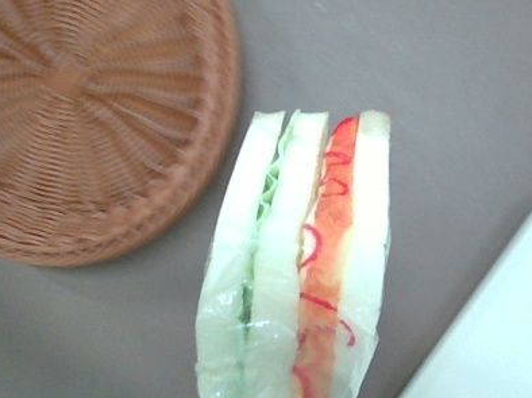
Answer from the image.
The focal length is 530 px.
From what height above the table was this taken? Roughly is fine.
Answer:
The camera is at 44 centimetres.
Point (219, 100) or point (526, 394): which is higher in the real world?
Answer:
It's point (219, 100).
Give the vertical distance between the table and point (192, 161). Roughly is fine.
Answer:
Its height is 5 centimetres.
